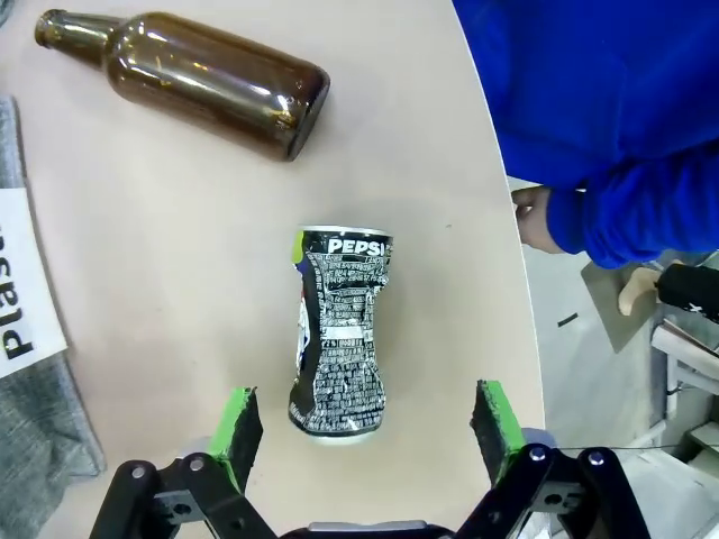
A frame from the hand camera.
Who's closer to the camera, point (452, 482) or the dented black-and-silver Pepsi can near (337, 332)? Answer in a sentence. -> The nearer to the camera, of point (452, 482) and the dented black-and-silver Pepsi can near (337, 332), is the dented black-and-silver Pepsi can near (337, 332).
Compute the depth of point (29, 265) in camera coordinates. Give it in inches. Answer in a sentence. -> From the viewpoint of this photo, point (29, 265) is 7 inches away.
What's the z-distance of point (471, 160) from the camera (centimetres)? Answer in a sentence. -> The z-distance from the camera to point (471, 160) is 24 centimetres.
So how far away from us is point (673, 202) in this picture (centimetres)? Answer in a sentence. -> The camera is separated from point (673, 202) by 24 centimetres.
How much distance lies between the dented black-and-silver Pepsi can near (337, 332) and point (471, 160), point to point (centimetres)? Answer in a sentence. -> Point (471, 160) lies at a distance from the dented black-and-silver Pepsi can near (337, 332) of about 13 centimetres.
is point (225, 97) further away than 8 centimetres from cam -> yes
